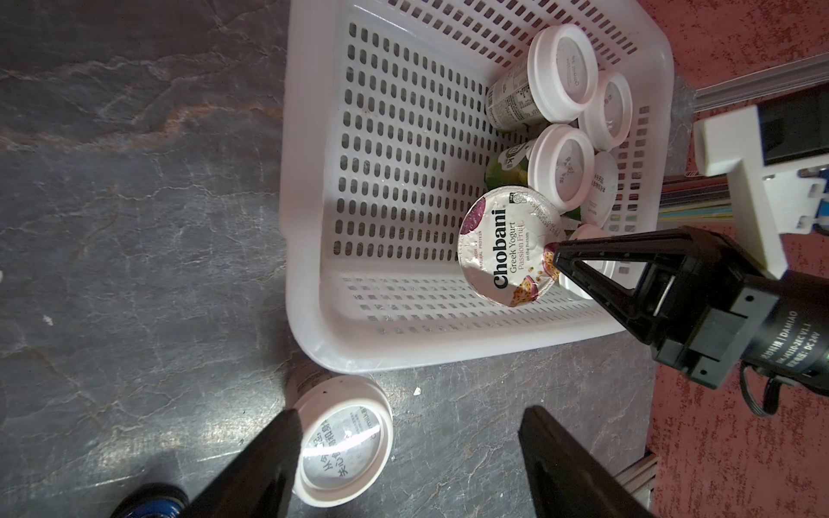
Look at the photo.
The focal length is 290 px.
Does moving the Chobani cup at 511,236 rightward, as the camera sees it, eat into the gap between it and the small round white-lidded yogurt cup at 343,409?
No.
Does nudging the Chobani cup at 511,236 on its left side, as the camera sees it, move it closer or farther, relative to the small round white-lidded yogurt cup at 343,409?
Farther.
